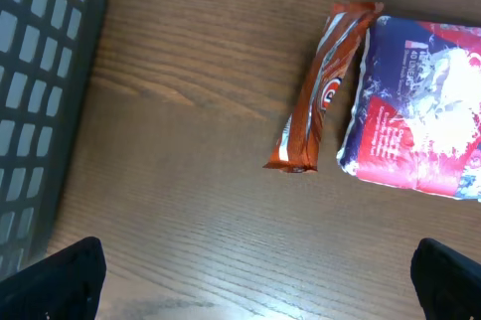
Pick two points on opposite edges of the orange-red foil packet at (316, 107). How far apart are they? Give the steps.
True size ≈ 17.2 cm
Edges: (289, 172), (361, 2)
Size in the image = sqrt((361 - 289)^2 + (172 - 2)^2) = 185 px
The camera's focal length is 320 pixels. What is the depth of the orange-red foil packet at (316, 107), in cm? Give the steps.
Distance = focal length * true size / size in the image = 320 * 17.2 / 185 = 29.8 cm
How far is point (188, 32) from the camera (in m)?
0.337
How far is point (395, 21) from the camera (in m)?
0.259
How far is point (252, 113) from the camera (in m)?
0.320
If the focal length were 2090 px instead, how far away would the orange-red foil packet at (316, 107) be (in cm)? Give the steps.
Distance = focal length * true size / size in the image = 2090 * 17.2 / 185 = 194.3 cm
